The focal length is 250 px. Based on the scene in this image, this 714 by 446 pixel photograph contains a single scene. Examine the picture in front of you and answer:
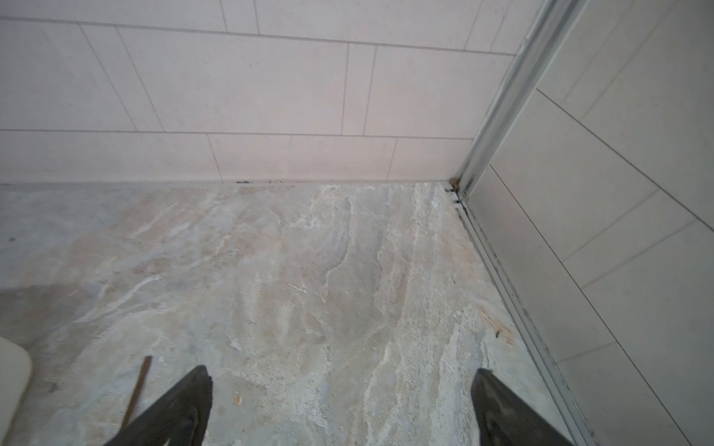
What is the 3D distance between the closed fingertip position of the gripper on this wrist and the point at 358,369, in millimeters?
198

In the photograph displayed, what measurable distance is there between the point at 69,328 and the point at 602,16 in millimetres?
658

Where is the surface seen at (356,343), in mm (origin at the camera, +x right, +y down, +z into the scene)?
(7, 123, 286)

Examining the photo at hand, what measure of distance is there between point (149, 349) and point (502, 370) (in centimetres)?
38.6

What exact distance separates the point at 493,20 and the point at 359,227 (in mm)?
310

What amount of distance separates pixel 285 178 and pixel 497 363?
0.41m

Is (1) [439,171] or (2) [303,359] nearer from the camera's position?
(2) [303,359]

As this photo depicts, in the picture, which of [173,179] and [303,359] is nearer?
[303,359]

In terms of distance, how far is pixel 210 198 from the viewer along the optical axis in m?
0.40

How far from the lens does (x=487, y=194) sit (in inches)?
17.92

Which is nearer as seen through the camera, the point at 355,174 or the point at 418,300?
the point at 418,300

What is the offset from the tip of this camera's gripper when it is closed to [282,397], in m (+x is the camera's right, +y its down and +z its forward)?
(-0.068, 0.106, 0.154)

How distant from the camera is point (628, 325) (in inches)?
10.13

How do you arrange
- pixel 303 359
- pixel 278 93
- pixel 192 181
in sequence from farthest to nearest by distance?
pixel 192 181, pixel 278 93, pixel 303 359

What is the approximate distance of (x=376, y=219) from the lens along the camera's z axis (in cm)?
40.4

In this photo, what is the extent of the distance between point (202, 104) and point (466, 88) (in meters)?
0.39

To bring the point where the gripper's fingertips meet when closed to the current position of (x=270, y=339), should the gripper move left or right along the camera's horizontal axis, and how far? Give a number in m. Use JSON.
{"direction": "left", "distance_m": 0.090}

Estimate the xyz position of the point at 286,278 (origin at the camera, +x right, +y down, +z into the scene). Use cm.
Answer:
(-8.3, 6.2, 32.7)

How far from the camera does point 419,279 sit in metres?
0.34

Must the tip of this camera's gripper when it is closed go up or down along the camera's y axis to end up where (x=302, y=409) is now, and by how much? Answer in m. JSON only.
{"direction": "down", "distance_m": 0.115}

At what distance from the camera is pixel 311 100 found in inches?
14.54

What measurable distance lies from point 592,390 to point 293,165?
49.9cm

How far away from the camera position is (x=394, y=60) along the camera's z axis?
0.34 m

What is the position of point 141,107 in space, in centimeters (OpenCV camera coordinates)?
(-29.2, -15.7, 34.9)

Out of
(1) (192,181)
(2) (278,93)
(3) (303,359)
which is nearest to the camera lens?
(3) (303,359)

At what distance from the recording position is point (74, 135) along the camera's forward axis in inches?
14.22

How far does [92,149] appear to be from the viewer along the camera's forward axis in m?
0.38
